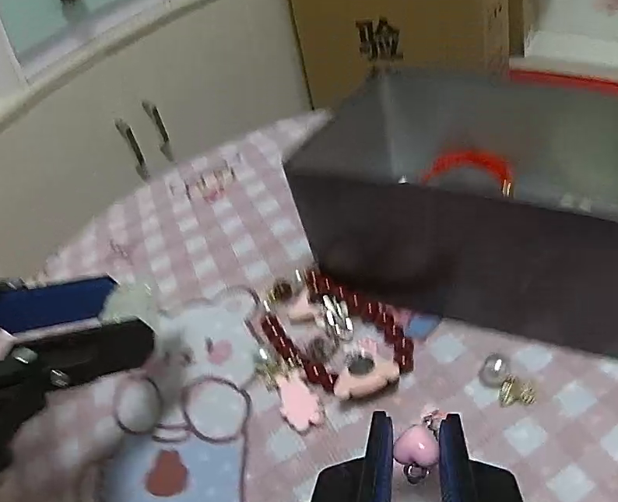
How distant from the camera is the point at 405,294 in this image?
0.194 meters

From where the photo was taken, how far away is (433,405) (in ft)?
0.537

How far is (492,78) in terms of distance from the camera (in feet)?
0.668

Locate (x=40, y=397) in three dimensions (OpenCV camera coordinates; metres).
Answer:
(-0.083, 0.040, 0.124)

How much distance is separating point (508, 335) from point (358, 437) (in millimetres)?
72

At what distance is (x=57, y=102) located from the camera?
672 millimetres

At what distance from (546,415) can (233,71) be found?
0.988m

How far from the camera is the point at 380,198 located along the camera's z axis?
0.165 meters

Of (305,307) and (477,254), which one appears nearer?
(477,254)

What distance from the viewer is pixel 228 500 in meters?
0.157

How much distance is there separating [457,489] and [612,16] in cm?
169.2

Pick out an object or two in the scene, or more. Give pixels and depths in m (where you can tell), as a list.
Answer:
- small pink heart charm [416,446]: 0.122 m
- red bangle [467,159]

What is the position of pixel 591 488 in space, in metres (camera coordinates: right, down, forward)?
(0.088, 0.076, 0.121)

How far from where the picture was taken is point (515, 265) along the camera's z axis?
0.498 ft

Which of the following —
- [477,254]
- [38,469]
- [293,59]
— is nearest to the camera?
[477,254]

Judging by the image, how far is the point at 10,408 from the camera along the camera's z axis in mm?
111

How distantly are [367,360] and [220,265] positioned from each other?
4.57 inches
